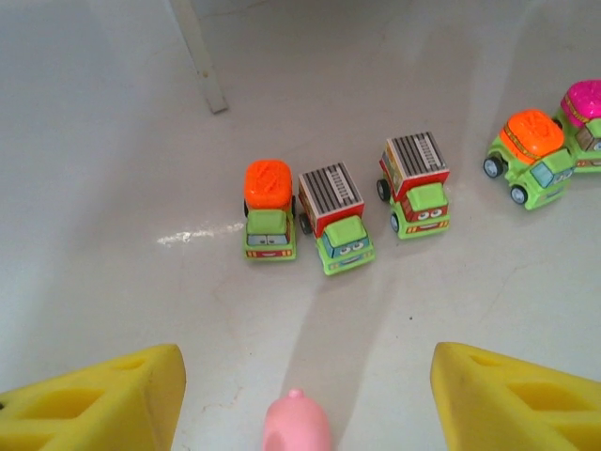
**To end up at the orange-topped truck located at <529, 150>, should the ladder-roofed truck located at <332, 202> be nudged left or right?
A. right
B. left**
A. right

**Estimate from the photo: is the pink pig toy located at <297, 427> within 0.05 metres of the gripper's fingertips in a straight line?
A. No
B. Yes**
A. No

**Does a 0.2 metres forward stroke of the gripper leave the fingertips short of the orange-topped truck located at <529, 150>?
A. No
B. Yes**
A. No

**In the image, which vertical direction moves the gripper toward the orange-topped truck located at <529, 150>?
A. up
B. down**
A. up

